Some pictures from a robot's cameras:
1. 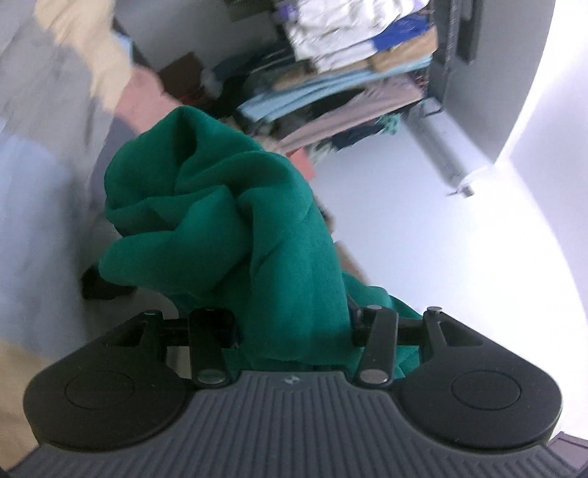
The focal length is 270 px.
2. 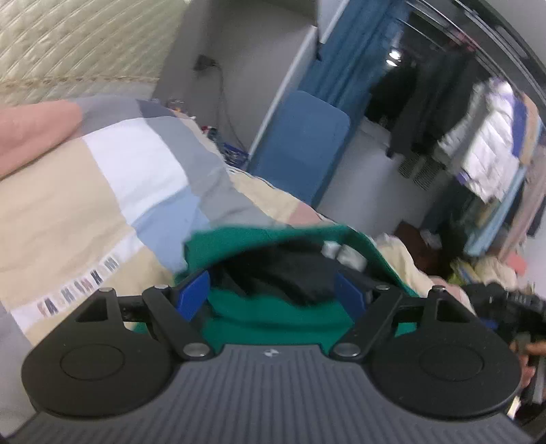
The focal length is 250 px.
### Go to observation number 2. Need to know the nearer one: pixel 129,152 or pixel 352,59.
Pixel 129,152.

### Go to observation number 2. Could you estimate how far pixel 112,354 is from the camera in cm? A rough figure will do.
5 centimeters, roughly.

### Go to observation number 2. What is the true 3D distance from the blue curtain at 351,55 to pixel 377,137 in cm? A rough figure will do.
Straight line: 87 centimeters.

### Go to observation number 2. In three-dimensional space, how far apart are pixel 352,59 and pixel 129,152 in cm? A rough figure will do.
My estimate is 235 centimeters.

